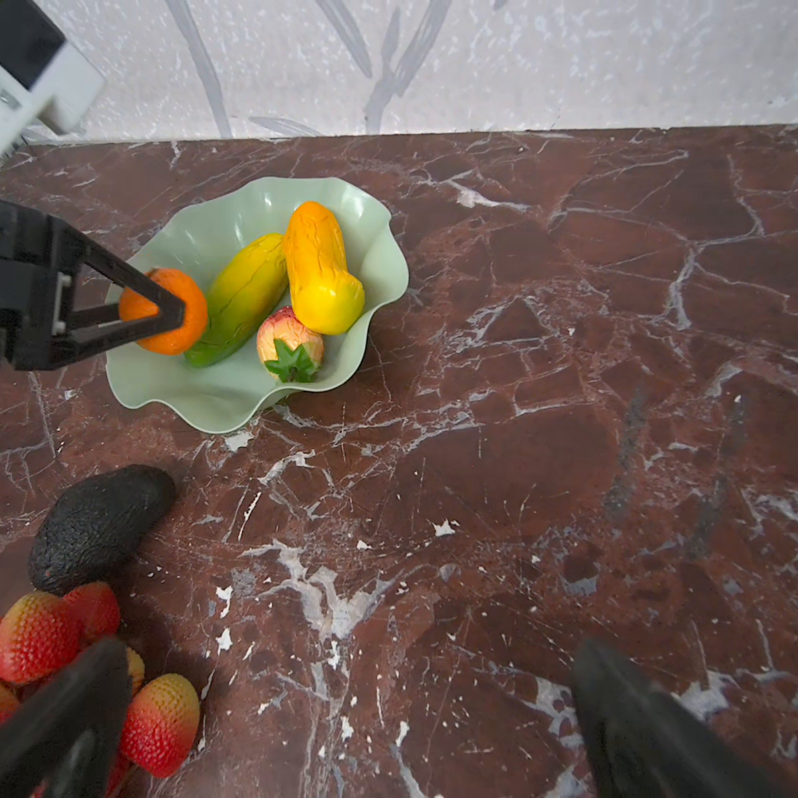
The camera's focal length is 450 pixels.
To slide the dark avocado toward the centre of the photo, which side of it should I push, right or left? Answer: Left
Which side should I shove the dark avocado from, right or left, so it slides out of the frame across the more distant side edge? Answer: Left
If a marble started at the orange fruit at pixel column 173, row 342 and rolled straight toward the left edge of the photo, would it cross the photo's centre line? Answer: No
